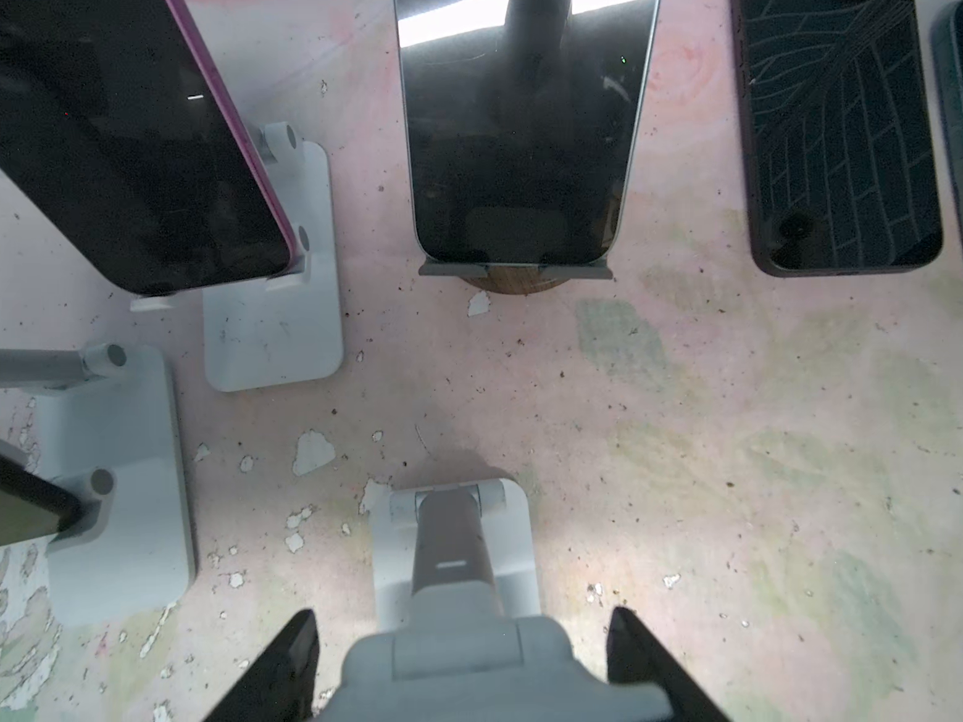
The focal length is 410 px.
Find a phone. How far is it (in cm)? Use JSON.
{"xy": [521, 129], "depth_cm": 12.4}
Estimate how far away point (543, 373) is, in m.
0.18
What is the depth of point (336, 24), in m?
0.21
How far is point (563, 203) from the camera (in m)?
0.13
